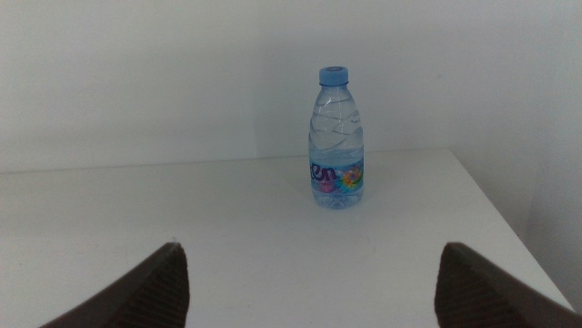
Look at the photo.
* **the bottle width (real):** 0.061 meters
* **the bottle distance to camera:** 0.463 meters
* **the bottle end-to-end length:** 0.165 meters
